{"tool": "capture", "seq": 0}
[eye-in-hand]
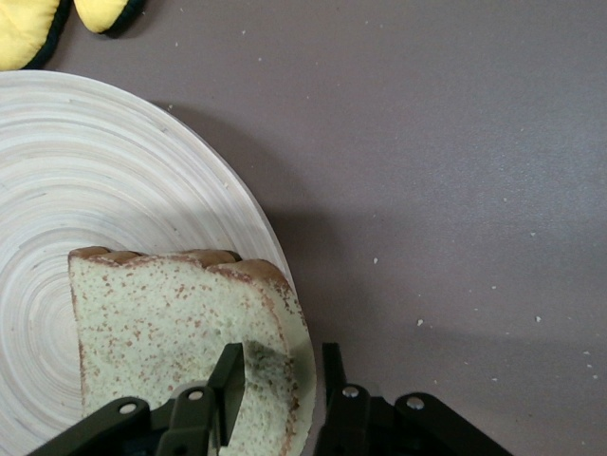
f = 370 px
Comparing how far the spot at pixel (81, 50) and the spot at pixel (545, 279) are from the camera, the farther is the spot at pixel (81, 50).
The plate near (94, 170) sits 21 centimetres from the camera.
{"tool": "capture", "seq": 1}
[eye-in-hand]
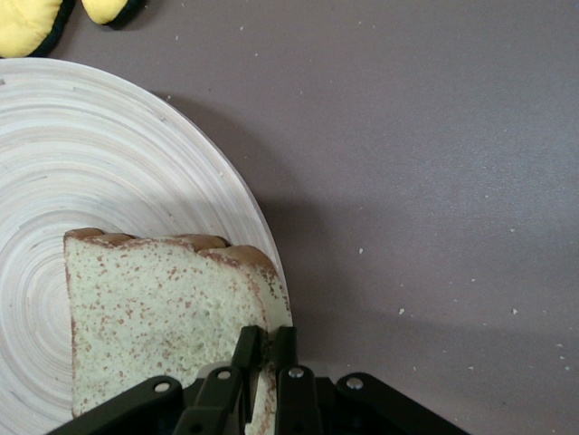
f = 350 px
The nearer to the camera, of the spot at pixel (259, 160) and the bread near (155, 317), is the bread near (155, 317).
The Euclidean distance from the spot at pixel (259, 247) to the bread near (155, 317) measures 6 centimetres.
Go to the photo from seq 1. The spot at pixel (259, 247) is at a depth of 18 centimetres.
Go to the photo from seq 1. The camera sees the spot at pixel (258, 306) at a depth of 15 centimetres.
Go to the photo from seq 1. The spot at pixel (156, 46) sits 22 centimetres from the camera.
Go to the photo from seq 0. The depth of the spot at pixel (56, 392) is 24 centimetres.
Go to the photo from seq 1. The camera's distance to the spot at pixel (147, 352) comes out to 18 centimetres.
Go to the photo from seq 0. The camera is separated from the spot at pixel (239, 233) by 19 centimetres.
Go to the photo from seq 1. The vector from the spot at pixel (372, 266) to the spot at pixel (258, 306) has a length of 8 centimetres.
